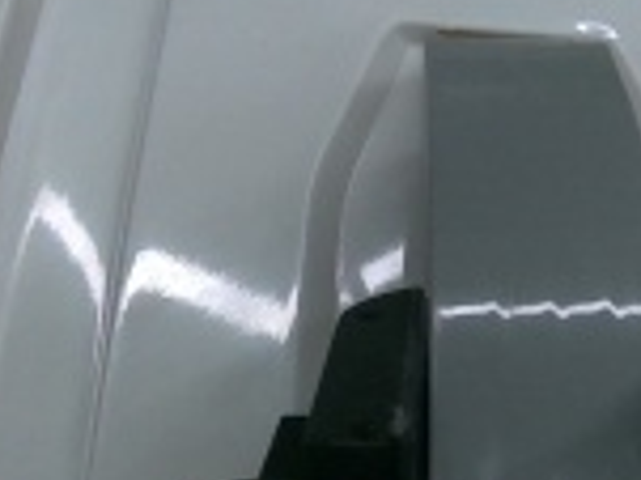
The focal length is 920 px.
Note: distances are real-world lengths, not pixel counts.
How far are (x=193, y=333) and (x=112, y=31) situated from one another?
50 millimetres

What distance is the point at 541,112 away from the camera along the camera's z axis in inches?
3.72

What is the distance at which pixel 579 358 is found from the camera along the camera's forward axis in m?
0.081

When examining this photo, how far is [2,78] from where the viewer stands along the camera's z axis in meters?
0.141

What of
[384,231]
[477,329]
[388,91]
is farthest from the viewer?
[388,91]

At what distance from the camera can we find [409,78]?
144mm

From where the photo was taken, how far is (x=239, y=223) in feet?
0.442

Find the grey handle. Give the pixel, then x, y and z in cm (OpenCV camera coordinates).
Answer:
(541, 324), at (2.0, 0.8, 8.2)

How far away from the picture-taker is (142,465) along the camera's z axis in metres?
0.121

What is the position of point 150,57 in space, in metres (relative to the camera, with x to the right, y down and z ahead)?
(-0.025, -0.027, 0.146)

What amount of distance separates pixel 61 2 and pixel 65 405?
0.063 metres

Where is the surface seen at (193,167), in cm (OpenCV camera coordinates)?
(-1.8, -1.0, 13.8)

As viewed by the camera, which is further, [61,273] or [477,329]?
[61,273]

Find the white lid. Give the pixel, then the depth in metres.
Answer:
(82, 116), 0.142 metres

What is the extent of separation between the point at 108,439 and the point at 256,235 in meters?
0.034

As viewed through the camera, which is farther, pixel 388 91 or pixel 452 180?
pixel 388 91

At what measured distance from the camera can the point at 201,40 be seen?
0.482 ft

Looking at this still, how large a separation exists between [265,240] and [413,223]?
2.4 cm

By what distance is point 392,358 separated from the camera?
86mm
